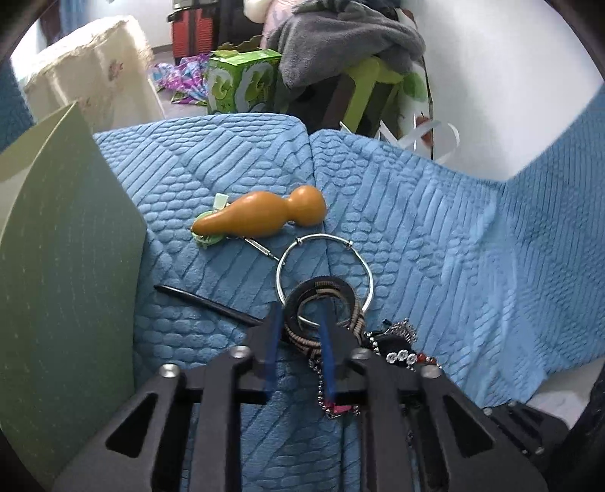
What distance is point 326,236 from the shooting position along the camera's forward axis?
0.523ft

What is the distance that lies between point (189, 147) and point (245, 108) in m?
0.482

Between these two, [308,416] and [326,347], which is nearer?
[326,347]

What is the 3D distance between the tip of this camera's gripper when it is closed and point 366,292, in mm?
51

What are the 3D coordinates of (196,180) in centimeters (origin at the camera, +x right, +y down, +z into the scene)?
(-8.3, -5.6, 16.9)

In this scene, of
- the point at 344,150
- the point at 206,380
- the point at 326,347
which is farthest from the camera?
the point at 344,150

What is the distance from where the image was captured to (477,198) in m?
0.256

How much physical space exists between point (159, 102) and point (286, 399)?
29.55 inches

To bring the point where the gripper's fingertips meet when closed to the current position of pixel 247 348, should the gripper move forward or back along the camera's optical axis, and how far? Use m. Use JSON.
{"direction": "back", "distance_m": 0.051}

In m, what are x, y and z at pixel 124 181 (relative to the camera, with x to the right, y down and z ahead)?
(-0.157, -0.061, 0.158)

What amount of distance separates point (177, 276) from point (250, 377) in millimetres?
94

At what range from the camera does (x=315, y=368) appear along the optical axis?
117 mm

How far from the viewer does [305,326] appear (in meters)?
0.131

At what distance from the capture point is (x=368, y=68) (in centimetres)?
36.9

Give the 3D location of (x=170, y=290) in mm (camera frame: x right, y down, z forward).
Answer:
(-80, 25, 128)

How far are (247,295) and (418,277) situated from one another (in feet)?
0.428

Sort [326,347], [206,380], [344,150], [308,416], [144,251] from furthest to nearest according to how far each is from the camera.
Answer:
[344,150] > [144,251] > [308,416] > [326,347] > [206,380]

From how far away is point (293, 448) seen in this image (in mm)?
101

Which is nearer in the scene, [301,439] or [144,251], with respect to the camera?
[301,439]

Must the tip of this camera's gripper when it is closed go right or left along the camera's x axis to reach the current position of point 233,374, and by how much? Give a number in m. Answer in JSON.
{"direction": "left", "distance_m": 0.021}

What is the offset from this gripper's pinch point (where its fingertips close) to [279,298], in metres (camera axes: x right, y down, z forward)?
(-0.012, -0.006, 0.008)

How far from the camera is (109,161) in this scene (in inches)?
6.48

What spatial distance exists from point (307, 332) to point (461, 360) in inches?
5.49

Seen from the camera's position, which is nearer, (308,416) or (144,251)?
(308,416)

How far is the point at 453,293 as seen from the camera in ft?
0.566

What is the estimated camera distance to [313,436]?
106 mm

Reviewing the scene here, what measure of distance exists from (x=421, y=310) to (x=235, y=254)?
14.3cm
